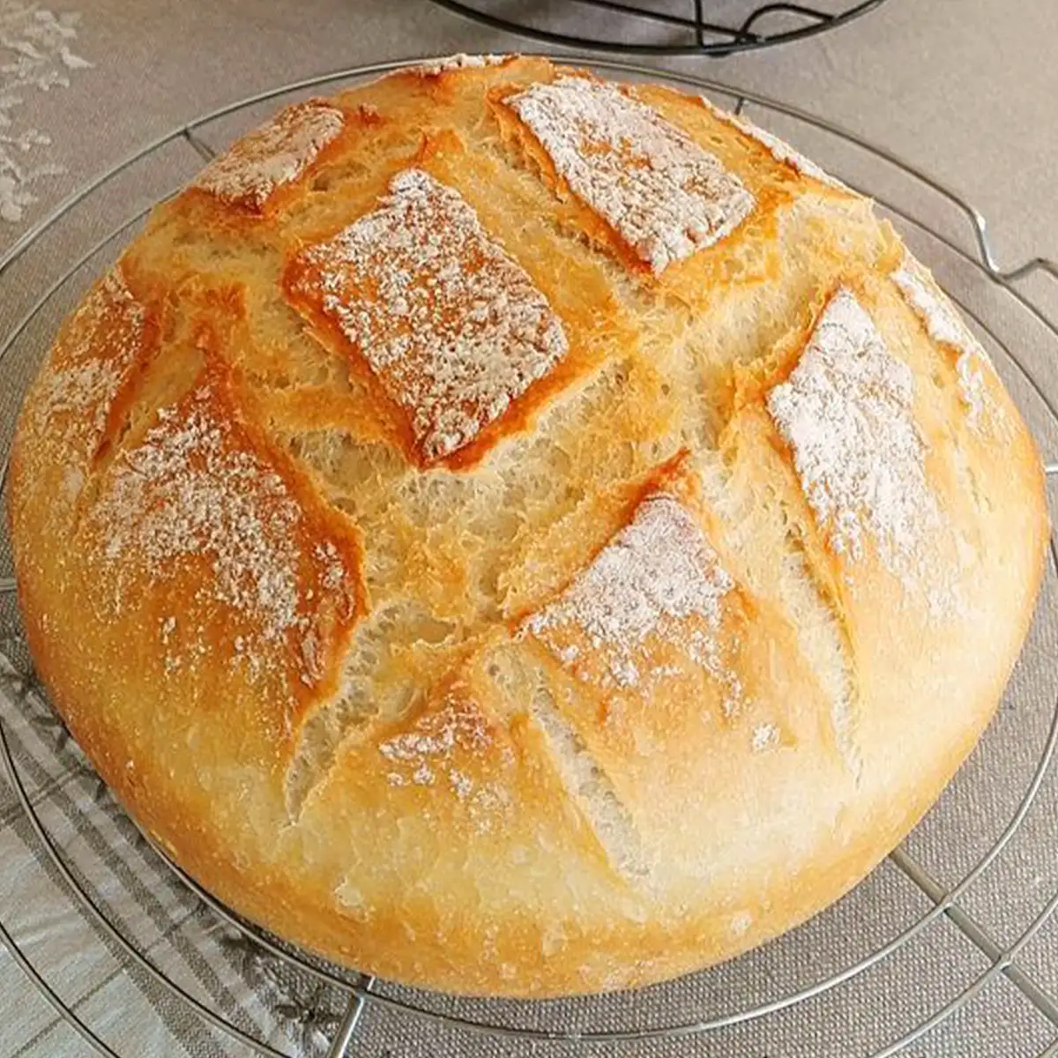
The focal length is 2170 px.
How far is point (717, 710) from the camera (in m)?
0.50
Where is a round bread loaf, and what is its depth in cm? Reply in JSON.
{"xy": [519, 531], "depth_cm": 50.8}
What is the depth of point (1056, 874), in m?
0.61
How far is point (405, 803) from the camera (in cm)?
49.2
